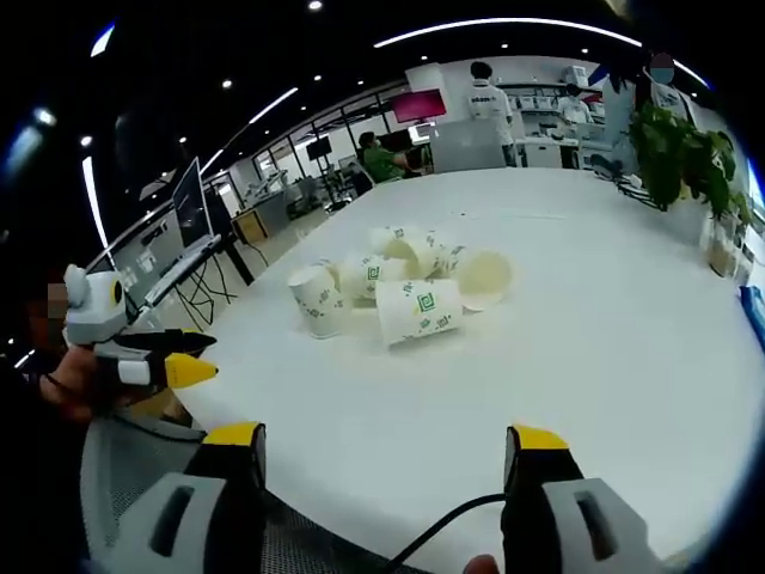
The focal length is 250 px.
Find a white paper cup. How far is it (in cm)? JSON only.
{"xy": [415, 310], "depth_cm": 24.4}
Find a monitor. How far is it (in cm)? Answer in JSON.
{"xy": [415, 104], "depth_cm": 209.8}
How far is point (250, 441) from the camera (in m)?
0.073
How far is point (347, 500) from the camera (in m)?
0.157
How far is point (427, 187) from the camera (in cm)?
86.3
